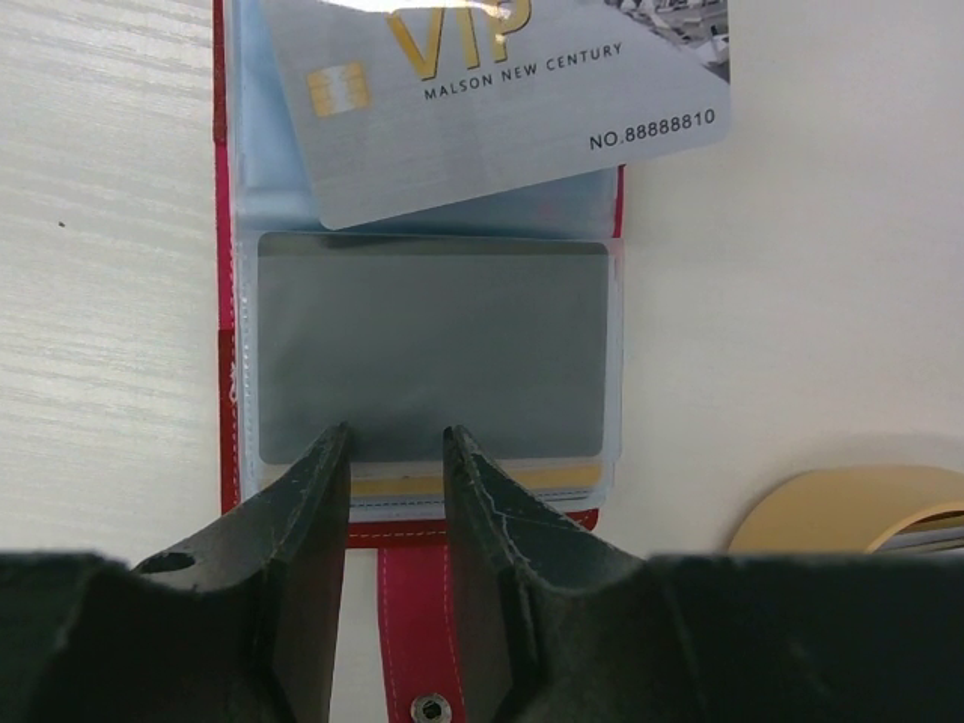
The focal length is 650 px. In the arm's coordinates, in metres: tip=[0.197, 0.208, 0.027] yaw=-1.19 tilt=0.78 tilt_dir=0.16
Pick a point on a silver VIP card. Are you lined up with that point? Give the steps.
Silver VIP card: at (464, 98)
Going straight down, the gripper lands at: (391, 433)
Gap right in the image: about 0.013 m
Gap up in the image: about 0.072 m
Image right, in the arm's axes = (cos(yaw), sin(yaw)) = (cos(-1.19), sin(-1.19)) = (0.372, -0.928)
Image up, in the arm's axes = (-sin(yaw), cos(yaw)) = (0.928, 0.372)
Move = gap right * image right + gap up * image up = 0.013 * (0.372, -0.928) + 0.072 * (0.928, 0.372) = (0.072, 0.015) m
Goal = tip + move = (0.197, 0.208) + (0.072, 0.015) = (0.269, 0.223) m
Length of the move = sqrt(0.072^2 + 0.015^2) = 0.074 m
Lined up (within 0.02 m)? 0.074 >= 0.02, so no
